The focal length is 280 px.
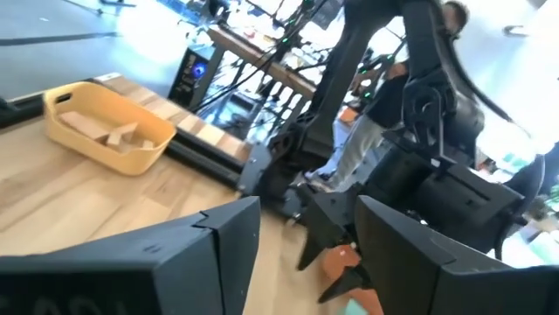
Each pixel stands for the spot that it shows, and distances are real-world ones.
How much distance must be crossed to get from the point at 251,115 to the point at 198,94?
0.881m

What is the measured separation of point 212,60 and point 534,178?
1.655m

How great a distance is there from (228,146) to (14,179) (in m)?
0.358

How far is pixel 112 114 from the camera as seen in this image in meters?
0.440

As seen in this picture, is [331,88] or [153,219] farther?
[331,88]

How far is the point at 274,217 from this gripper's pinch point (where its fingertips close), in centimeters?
40.4

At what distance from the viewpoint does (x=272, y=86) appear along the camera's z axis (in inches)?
124.60

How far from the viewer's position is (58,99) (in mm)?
379

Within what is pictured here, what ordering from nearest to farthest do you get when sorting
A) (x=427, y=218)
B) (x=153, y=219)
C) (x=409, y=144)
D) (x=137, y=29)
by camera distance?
(x=427, y=218)
(x=409, y=144)
(x=153, y=219)
(x=137, y=29)

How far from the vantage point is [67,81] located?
72.79 inches

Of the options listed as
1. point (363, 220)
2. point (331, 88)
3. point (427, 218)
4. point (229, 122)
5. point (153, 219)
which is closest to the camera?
point (363, 220)

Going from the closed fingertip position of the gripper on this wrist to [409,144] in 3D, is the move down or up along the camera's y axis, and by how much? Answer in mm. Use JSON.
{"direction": "up", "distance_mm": 36}

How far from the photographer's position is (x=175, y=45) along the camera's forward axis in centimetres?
354.5

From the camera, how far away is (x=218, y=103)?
8.052 feet

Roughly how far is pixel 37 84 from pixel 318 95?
198.1 centimetres

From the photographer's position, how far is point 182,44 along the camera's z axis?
3.696 m

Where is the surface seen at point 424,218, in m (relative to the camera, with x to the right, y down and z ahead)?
(0.136, 0.055, 0.269)

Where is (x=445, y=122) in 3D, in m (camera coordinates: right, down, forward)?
(0.157, -0.037, 0.271)

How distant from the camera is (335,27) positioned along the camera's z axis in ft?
9.904

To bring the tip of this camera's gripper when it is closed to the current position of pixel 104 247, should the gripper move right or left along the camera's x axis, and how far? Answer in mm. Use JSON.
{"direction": "left", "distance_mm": 43}

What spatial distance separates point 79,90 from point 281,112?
8.411 feet

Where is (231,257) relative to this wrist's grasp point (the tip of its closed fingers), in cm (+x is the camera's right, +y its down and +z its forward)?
(-2.3, 0.5, -4.0)

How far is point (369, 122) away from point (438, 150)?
1950mm

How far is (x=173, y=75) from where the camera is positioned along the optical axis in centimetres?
279.5

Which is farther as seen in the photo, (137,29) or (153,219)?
(137,29)

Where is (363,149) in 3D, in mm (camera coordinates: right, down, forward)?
(649, -90, 2258)

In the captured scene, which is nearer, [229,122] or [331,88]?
[331,88]
